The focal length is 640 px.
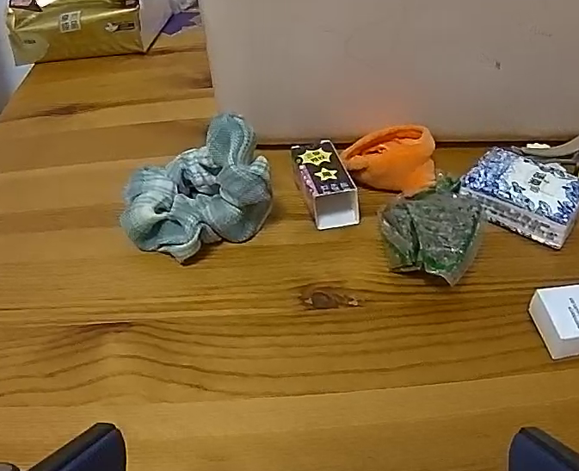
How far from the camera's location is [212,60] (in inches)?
14.55

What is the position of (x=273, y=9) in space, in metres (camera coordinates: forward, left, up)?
(0.332, 0.010, 0.122)

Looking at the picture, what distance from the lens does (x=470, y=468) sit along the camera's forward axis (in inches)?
8.87

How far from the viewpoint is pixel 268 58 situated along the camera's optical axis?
354mm

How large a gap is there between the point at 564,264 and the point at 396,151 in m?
0.110

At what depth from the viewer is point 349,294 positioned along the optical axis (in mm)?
303

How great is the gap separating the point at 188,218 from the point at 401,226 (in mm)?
102

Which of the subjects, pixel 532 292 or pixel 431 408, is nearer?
pixel 431 408

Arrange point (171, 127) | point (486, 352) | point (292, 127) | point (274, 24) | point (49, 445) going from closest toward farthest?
point (49, 445) < point (486, 352) < point (274, 24) < point (292, 127) < point (171, 127)

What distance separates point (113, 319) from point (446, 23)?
23.2 centimetres

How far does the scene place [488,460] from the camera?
0.227 metres

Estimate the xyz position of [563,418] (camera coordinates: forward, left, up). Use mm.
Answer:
(239, -112, -74)

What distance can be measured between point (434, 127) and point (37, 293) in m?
0.248

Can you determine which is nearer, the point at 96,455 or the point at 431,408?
the point at 96,455

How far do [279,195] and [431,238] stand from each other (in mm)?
107

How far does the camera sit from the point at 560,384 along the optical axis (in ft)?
0.829

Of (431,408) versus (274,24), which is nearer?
(431,408)

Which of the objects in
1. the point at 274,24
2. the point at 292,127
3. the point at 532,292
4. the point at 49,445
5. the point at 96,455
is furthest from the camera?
the point at 292,127

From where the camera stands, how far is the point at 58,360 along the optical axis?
0.914 feet

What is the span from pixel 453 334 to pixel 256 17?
0.195m

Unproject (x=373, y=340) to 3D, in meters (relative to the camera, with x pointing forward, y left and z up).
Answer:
(0.279, -0.037, -0.046)

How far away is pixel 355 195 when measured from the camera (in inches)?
13.04

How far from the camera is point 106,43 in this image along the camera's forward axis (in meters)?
0.539
